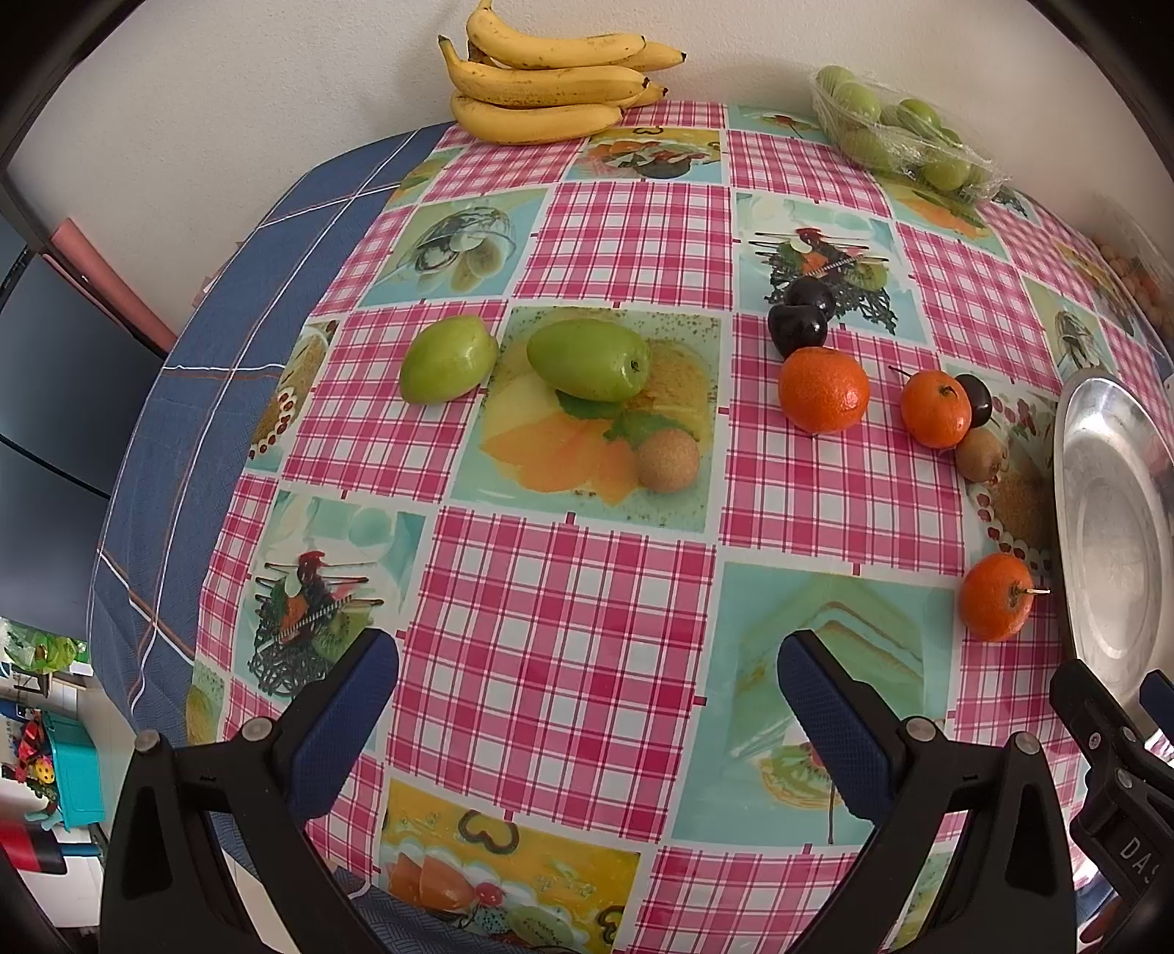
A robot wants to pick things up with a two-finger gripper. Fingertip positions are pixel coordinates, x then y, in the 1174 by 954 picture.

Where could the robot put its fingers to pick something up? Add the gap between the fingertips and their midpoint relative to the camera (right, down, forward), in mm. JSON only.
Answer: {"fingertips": [[390, 401], [522, 346]], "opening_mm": 75, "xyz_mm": [-67, -67, 215]}

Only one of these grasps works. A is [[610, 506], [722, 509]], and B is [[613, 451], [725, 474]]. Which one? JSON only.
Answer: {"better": "B", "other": "slips"}

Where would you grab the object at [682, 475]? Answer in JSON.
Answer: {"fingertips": [[613, 467], [721, 468]]}

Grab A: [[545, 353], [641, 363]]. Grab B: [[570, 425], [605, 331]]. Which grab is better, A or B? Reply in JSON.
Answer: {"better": "B", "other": "too_narrow"}

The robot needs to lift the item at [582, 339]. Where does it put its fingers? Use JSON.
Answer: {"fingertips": [[510, 362], [676, 392]]}

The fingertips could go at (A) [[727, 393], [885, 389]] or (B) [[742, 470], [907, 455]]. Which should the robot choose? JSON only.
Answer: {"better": "A", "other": "slips"}

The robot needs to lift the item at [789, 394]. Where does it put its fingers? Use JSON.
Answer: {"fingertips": [[756, 371], [874, 443]]}

